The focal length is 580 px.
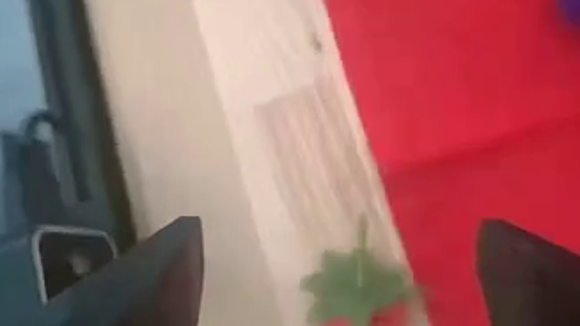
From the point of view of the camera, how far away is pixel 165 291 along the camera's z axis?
80 mm

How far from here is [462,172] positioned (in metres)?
0.213

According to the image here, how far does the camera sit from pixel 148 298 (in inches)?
2.88

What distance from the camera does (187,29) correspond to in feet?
0.831

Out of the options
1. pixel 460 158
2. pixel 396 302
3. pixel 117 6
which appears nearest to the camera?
pixel 396 302

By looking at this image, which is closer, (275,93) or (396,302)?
(396,302)

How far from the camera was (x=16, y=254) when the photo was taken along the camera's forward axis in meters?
0.189

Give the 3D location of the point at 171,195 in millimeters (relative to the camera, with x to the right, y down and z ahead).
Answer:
(-50, 14, 243)

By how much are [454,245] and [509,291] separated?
11.7cm

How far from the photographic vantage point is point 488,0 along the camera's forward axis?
224 mm

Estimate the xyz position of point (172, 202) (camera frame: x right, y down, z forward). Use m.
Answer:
(-0.049, 0.017, 0.242)

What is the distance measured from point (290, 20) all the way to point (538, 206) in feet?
0.408

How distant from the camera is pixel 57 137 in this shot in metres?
0.250

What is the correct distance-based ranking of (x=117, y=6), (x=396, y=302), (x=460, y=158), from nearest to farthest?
(x=396, y=302) → (x=460, y=158) → (x=117, y=6)

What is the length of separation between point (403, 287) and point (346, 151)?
58 mm

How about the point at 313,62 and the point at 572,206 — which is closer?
the point at 572,206

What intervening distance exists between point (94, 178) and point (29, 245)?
5.8 centimetres

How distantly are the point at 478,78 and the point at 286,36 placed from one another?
0.081m

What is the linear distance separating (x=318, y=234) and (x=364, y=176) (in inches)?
1.14

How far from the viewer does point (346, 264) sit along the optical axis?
0.202 m

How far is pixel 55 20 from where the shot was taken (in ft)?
0.859

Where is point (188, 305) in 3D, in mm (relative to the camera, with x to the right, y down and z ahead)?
(-16, 22, 90)

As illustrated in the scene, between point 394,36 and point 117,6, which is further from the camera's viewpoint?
point 117,6
